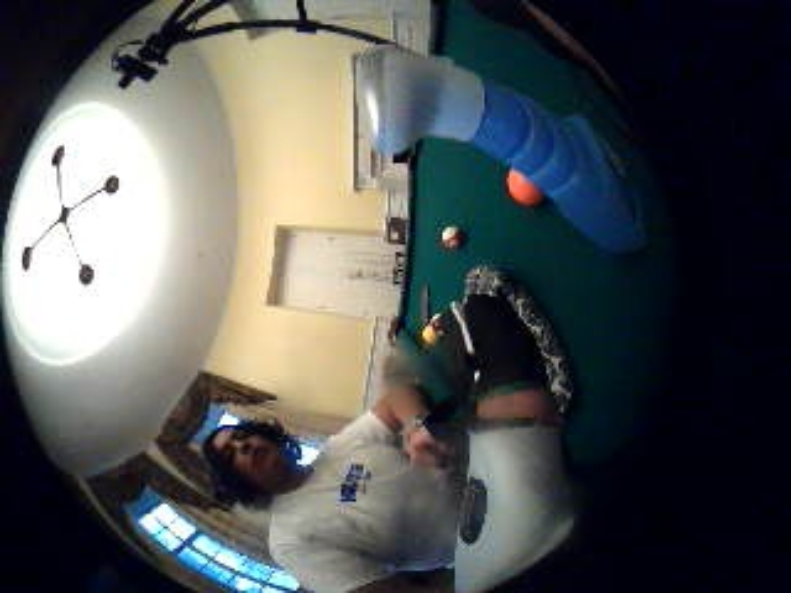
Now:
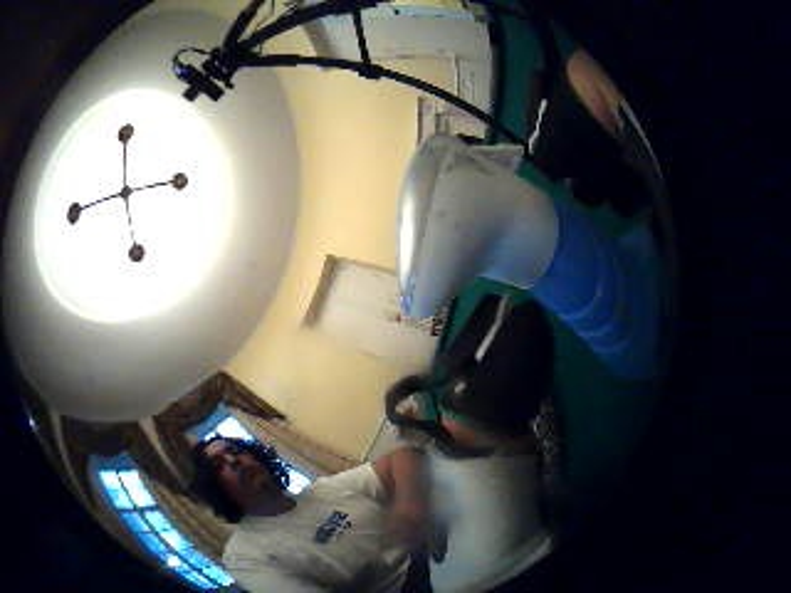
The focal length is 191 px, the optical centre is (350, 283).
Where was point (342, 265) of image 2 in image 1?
[294, 233]
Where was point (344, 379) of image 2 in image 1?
[322, 344]
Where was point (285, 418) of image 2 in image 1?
[277, 398]
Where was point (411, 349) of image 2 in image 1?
[378, 300]
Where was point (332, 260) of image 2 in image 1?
[283, 230]
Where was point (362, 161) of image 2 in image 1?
[297, 124]
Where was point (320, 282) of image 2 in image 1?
[275, 255]
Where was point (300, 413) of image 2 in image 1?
[290, 389]
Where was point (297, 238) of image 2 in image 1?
[242, 216]
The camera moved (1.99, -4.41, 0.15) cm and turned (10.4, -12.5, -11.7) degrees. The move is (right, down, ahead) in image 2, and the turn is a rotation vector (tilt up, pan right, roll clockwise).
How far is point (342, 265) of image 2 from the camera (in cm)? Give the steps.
In image 1: (294, 233)
Lens distortion: small
Corrected for the turn = (294, 233) rotated by (-10.4, 12.5, 11.7) degrees = (345, 264)
Shift in x = 345 - 342 = 3 px, too small to triangulate
Depth by eye ≈ 383.4 cm
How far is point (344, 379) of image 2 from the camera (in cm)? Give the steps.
In image 1: (322, 344)
Lens distortion: small
Corrected for the turn = (322, 344) rotated by (-10.4, 12.5, 11.7) degrees = (347, 380)
Shift in x = 347 - 344 = 3 px, too small to triangulate
Depth by eye ≈ 269.3 cm
